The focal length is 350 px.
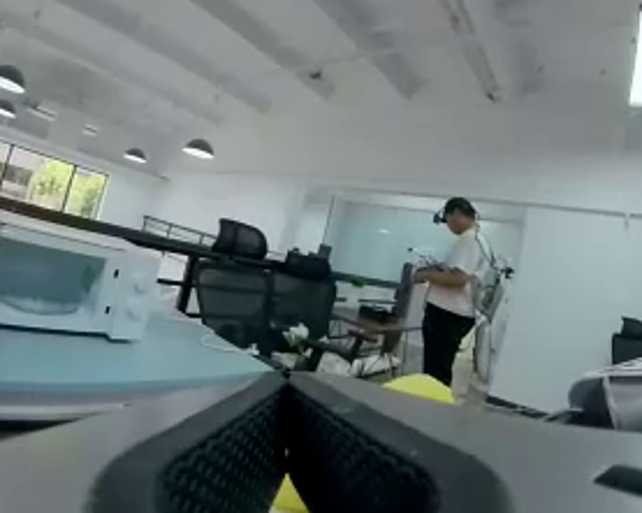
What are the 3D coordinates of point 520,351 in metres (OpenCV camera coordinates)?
(2.087, 1.028, 3.467)

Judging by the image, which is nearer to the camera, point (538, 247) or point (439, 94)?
point (538, 247)

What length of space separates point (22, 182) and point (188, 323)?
210.09 inches

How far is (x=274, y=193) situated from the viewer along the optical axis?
5.225 meters

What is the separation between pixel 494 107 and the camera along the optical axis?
150.71 inches

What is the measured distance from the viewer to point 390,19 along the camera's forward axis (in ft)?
10.232

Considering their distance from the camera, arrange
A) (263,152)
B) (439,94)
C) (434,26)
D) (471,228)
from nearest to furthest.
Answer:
1. (471,228)
2. (434,26)
3. (439,94)
4. (263,152)

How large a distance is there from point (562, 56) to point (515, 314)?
266.2 cm

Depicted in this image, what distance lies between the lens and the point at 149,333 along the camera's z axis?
1.020 meters

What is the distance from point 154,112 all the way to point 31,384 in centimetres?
622.3

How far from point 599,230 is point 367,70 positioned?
129.59 inches

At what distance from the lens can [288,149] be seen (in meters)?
5.449

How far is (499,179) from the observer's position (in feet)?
12.310

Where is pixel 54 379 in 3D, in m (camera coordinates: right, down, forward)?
(-0.511, 0.257, 0.566)

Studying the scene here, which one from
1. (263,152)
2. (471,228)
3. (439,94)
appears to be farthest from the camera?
(263,152)

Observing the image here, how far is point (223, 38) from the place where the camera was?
3954 millimetres

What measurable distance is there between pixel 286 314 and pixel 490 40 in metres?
2.985

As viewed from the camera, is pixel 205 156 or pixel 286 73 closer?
pixel 286 73

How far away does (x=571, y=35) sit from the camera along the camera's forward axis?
2.485 m

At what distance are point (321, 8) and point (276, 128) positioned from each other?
111.63 inches

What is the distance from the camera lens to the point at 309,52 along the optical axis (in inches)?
162.60

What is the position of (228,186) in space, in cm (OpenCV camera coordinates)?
(-151.6, -113.0, 550.7)

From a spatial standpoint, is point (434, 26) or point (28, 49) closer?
point (434, 26)
